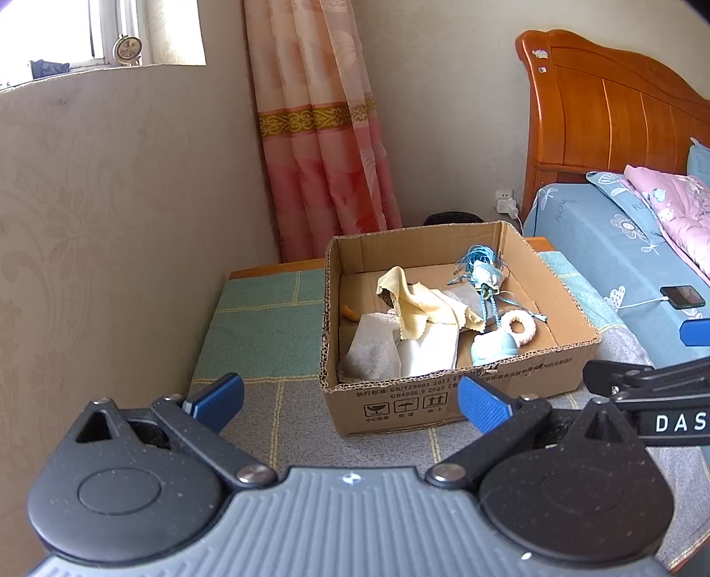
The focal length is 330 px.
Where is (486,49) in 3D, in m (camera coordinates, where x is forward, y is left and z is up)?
(0.883, -0.496, 0.912)

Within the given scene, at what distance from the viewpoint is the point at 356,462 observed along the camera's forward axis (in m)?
0.261

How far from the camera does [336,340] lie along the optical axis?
0.330 m

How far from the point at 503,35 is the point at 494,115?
0.343m

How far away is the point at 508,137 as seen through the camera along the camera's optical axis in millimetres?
1093

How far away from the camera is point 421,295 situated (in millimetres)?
352

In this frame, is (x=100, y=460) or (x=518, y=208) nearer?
(x=100, y=460)

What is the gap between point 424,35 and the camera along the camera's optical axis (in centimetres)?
86.9

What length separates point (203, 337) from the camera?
41.6 cm

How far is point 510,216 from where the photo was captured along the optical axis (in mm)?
1248

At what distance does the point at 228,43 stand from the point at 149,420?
0.743 metres

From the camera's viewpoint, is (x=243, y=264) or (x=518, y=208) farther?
(x=518, y=208)

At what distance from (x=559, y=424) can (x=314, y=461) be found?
0.235 m

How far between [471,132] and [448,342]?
1092 millimetres

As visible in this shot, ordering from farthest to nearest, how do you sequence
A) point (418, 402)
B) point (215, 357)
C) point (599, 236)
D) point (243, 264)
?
1. point (599, 236)
2. point (243, 264)
3. point (215, 357)
4. point (418, 402)

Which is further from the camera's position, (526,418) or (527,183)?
(527,183)

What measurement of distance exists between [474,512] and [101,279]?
307 millimetres

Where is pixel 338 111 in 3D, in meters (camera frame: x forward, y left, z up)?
(0.716, 0.030, 0.456)

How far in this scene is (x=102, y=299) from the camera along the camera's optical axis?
0.753ft

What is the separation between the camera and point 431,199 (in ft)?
4.113

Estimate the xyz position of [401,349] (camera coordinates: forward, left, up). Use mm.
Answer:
(322, -50, -51)

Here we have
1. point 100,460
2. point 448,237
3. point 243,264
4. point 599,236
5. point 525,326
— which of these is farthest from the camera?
point 599,236

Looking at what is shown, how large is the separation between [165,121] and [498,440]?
1.495 feet
